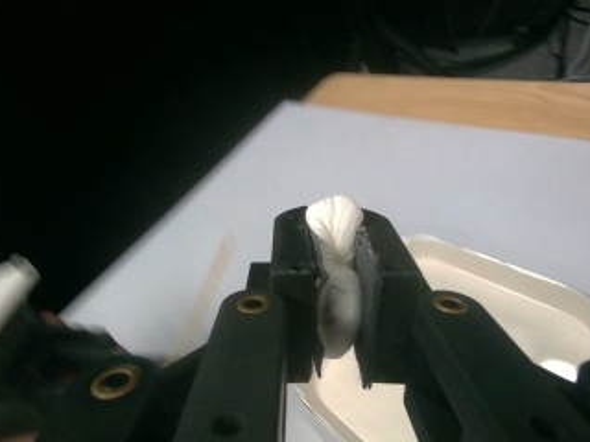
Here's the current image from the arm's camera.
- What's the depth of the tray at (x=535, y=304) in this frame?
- About 25.3 cm.
